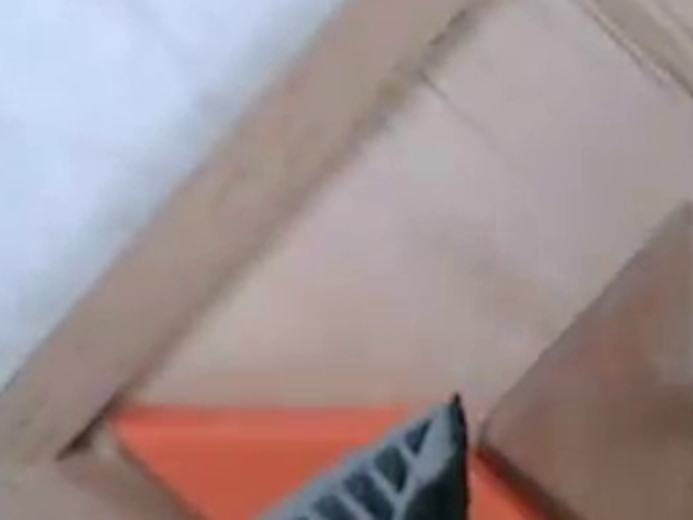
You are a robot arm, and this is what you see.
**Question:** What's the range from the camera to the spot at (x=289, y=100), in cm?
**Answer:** About 13.7 centimetres.

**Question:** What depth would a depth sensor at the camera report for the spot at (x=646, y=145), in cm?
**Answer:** About 13.6 centimetres.

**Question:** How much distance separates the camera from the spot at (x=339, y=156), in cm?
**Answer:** About 13.9 centimetres.

